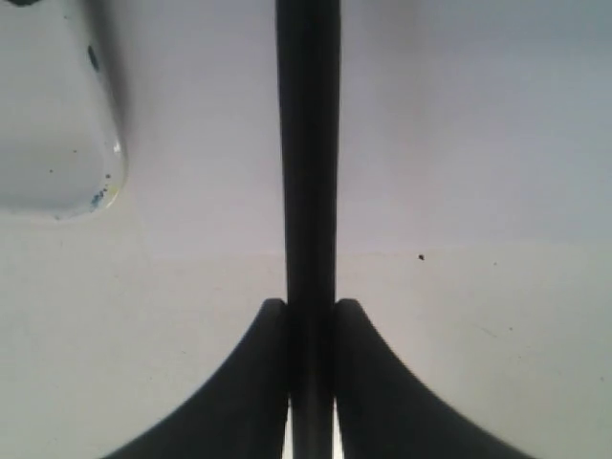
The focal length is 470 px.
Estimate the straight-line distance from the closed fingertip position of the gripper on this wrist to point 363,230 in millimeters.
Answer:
48

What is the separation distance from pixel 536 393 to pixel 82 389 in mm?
216

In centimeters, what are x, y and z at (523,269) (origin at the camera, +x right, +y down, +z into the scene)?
(7.1, 2.0, 15.4)

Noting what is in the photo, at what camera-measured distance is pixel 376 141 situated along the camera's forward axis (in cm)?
13.8

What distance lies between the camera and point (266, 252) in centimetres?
17.1

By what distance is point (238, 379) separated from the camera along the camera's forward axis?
80 millimetres

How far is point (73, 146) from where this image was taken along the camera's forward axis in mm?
157

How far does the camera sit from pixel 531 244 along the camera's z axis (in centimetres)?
14.9

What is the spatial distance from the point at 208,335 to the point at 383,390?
140 millimetres

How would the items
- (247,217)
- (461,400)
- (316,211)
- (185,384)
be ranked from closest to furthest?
(316,211) < (247,217) < (461,400) < (185,384)

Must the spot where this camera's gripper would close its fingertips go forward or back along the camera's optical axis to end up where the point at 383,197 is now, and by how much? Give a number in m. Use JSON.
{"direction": "forward", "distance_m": 0.029}

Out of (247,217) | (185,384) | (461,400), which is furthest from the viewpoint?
(185,384)

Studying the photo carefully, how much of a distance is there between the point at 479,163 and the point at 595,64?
3.6cm

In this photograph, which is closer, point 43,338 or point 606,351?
point 606,351

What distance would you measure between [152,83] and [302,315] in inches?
3.37

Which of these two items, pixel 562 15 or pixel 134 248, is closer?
pixel 562 15

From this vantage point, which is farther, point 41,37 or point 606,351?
point 606,351

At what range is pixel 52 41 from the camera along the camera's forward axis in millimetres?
138

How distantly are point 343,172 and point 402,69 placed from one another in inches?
1.41

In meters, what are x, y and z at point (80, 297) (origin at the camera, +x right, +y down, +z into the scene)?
(-0.097, 0.039, 0.206)

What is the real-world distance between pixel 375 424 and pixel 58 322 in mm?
197

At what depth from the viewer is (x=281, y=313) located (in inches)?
4.16

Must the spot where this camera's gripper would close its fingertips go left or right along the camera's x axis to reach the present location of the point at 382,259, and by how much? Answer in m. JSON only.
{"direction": "right", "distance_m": 0.025}

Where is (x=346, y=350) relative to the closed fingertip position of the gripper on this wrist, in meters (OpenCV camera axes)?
(0.006, -0.004, -0.028)

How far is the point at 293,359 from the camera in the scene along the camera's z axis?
106 millimetres

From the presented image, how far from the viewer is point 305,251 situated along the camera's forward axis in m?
0.096

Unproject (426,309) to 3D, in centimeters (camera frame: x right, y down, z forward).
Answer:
(4.4, 3.7, 17.2)
